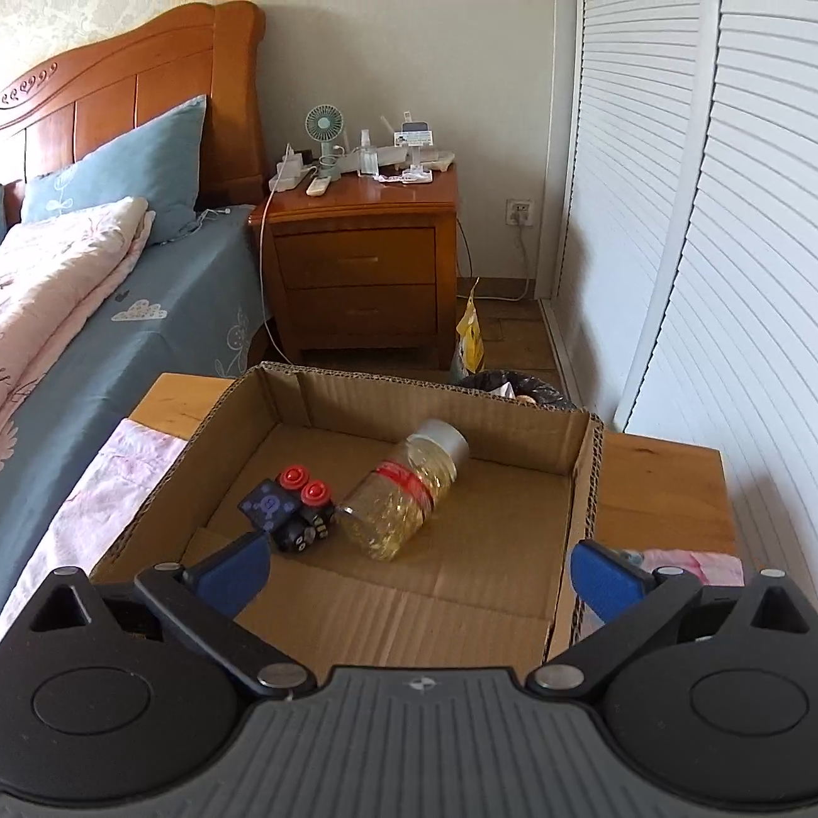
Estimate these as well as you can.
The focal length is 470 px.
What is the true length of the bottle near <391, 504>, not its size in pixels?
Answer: 9.7cm
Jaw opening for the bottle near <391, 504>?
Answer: 4.2cm
